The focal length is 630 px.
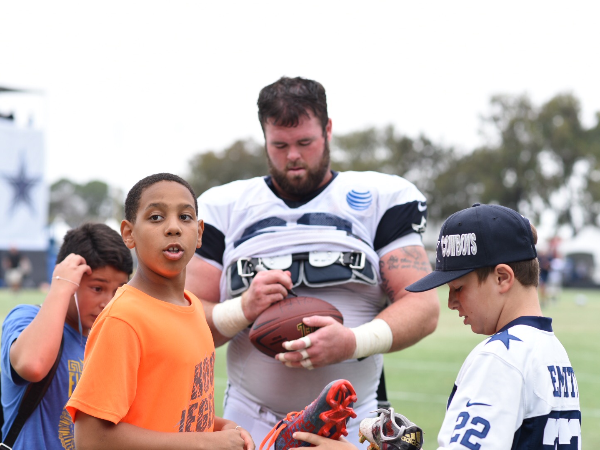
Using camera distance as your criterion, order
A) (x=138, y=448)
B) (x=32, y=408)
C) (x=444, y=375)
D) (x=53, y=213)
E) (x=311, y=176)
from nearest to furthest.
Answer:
(x=138, y=448)
(x=32, y=408)
(x=311, y=176)
(x=444, y=375)
(x=53, y=213)

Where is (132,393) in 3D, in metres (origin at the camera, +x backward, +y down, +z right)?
(-1.75, 0.47, -0.46)

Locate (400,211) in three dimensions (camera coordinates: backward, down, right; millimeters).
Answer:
(-2870, -62, 456)

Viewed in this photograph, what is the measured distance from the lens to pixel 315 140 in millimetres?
2814

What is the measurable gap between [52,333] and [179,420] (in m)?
0.76

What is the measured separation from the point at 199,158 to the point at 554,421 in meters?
48.3

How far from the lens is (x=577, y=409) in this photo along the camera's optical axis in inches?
70.3

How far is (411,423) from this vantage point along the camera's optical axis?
1918mm

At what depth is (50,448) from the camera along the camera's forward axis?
2.36m

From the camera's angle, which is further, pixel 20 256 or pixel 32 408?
pixel 20 256

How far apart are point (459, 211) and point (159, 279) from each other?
0.98m

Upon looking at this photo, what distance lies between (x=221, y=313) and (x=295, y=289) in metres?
0.33

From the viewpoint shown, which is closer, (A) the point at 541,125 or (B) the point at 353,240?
(B) the point at 353,240

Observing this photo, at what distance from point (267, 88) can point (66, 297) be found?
1246 mm

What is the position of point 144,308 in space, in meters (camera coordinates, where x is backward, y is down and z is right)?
(-1.86, 0.25, -0.45)

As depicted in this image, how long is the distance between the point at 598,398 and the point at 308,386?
17.8ft

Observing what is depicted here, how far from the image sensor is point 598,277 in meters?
37.0

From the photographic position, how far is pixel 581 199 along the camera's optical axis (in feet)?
149

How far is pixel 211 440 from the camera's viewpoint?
6.01ft

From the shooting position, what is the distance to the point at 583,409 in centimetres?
632

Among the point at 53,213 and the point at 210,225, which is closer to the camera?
the point at 210,225

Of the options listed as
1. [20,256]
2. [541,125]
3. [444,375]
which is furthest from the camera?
[541,125]

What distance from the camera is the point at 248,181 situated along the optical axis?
3.05 metres
